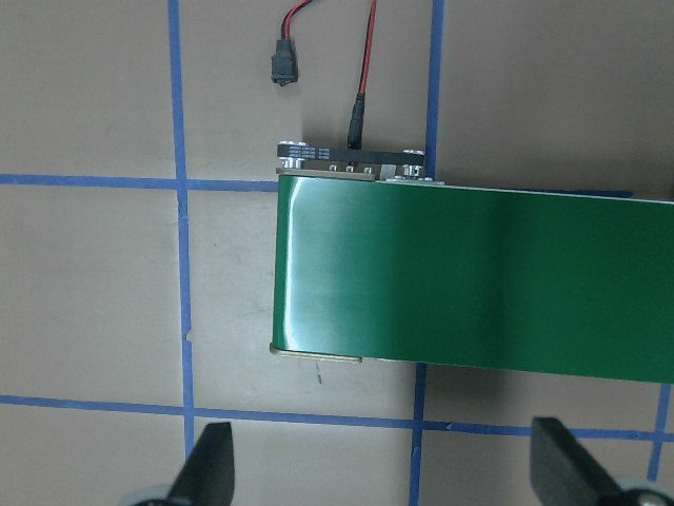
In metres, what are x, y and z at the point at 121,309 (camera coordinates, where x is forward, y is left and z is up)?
(0.506, 0.226, -0.056)

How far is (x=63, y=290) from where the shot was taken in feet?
1.663

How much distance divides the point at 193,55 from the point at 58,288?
275 mm

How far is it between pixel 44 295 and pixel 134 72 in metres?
0.248

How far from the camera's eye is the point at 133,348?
0.512m

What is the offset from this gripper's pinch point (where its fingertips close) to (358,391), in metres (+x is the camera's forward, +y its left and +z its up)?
(0.344, -0.007, -0.084)

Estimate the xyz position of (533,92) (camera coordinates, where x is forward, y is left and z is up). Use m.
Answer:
(0.445, -0.176, 0.148)

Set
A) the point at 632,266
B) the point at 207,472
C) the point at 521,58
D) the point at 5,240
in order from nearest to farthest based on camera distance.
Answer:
the point at 207,472
the point at 632,266
the point at 521,58
the point at 5,240

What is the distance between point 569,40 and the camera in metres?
0.435

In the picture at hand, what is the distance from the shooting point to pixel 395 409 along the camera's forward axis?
505 millimetres

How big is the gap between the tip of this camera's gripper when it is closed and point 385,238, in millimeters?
252

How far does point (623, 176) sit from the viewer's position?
45.2 cm

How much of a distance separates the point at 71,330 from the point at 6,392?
10.9cm

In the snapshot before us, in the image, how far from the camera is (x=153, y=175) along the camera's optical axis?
1.576 feet

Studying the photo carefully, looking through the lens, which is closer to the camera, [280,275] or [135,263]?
[280,275]

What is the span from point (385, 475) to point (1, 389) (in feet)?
1.402

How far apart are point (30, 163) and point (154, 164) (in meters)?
0.128

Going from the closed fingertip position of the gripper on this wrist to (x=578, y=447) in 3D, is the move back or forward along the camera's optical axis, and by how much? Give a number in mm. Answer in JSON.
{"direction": "back", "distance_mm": 36}

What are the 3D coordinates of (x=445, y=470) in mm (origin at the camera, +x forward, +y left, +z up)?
(512, -111, -226)

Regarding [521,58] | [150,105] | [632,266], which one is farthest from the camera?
[150,105]

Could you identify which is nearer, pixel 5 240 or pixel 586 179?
pixel 586 179

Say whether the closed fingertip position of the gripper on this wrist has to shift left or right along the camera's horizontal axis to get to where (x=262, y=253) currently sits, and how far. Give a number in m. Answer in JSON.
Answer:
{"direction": "left", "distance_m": 0.089}

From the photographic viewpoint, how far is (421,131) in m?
0.456

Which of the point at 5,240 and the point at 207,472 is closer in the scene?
the point at 207,472

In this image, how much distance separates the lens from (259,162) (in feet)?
1.547

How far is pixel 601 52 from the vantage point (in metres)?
0.435

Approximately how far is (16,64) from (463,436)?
578mm
